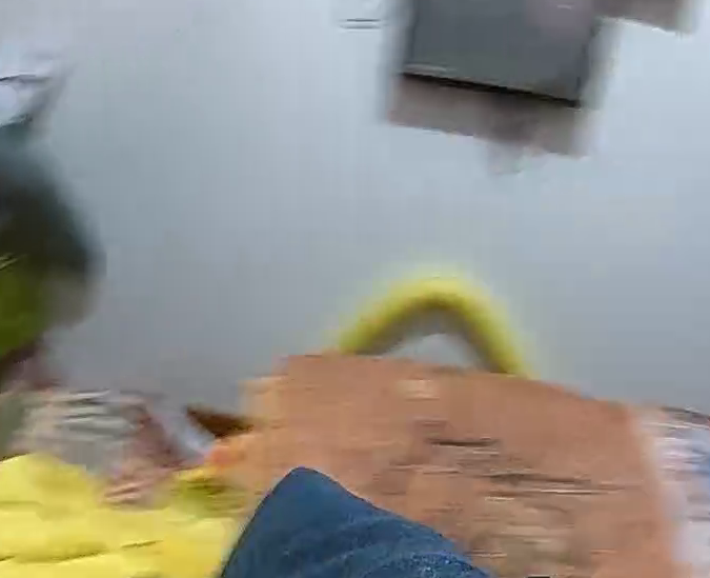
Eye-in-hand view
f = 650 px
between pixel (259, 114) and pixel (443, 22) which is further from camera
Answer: pixel (259, 114)
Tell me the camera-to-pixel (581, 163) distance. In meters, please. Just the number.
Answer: 1.30
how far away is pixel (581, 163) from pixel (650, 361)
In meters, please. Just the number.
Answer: 0.49
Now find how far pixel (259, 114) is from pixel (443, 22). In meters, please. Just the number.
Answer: 0.44
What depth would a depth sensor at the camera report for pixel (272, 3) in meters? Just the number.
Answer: 1.33
